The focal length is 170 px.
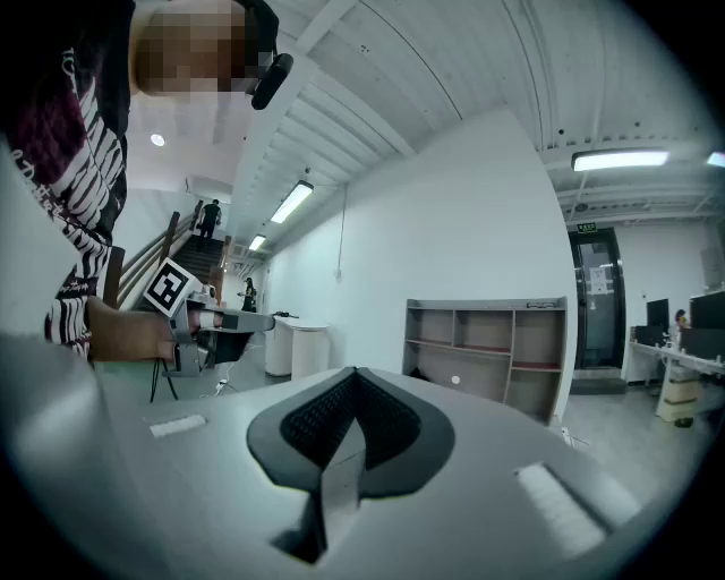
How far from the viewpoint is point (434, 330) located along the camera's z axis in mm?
1057

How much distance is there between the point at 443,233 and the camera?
3.598 feet

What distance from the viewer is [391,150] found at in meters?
1.565

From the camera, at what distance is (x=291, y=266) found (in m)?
3.201

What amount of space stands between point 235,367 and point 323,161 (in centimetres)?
284.0

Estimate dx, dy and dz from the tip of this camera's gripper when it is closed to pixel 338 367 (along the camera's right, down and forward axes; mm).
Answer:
(-231, 821, 1625)

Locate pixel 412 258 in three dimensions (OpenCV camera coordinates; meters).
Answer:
(0.403, -0.213, 1.264)

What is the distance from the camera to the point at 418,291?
1191mm

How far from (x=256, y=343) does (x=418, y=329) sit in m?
3.372

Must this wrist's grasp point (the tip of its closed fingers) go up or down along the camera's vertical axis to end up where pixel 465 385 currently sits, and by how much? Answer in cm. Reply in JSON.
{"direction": "down", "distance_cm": 53.9}

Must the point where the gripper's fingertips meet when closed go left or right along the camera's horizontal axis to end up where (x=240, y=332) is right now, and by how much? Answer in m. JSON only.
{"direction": "left", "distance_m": 0.174}

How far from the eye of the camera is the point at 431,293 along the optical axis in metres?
1.117

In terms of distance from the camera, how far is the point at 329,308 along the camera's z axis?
2.010 metres

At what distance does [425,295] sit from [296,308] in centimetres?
222.9

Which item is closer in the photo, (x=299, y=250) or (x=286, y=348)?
(x=286, y=348)

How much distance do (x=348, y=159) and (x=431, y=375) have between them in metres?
2.337

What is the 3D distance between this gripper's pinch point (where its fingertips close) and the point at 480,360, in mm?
1055

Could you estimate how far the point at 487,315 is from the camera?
83.0 centimetres

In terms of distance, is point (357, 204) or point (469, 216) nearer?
point (469, 216)

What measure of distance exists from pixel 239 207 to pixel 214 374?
104.04 inches

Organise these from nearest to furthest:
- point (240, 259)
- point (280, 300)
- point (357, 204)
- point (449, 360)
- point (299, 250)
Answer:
point (449, 360) < point (357, 204) < point (299, 250) < point (280, 300) < point (240, 259)

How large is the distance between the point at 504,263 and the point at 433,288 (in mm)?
471

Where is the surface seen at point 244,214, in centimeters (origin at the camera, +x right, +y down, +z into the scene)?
(-238.8, -148.2, 296.9)

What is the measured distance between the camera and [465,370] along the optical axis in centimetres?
86.3

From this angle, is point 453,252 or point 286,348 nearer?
point 453,252

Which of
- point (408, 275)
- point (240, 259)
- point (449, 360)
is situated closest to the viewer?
point (449, 360)

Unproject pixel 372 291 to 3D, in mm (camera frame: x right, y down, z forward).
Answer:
(107, 46, 1531)
